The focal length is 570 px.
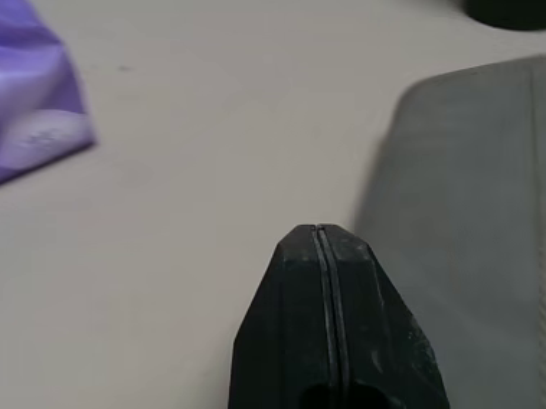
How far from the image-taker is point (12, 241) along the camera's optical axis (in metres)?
0.189

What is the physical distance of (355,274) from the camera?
0.317 feet

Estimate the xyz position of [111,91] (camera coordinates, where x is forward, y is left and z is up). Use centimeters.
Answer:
(26.3, 7.6, 5.4)

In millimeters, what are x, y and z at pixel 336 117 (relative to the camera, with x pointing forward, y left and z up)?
(240, -27, 37)

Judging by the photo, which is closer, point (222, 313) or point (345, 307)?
point (345, 307)

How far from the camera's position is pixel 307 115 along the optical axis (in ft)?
0.792

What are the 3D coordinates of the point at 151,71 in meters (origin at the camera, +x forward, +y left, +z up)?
(0.278, 0.060, 0.067)

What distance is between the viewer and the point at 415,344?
0.086m

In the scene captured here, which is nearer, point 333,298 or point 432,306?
point 333,298

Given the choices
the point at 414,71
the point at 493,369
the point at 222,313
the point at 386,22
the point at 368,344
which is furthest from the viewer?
the point at 386,22

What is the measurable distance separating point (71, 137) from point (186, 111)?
0.175 ft

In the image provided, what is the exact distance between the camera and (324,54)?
285 millimetres

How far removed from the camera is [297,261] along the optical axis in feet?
0.326

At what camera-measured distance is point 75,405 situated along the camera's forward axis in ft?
0.471

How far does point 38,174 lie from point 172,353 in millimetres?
102

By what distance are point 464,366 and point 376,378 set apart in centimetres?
4.6

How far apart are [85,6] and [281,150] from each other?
0.662 ft

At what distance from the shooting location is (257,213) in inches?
7.71

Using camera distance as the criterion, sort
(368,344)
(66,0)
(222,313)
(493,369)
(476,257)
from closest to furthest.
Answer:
(368,344) < (493,369) < (476,257) < (222,313) < (66,0)

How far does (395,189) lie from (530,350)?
66 millimetres

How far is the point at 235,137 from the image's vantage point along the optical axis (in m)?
0.231

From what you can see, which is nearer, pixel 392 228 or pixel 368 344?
pixel 368 344

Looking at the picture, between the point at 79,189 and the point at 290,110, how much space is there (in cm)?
9.5
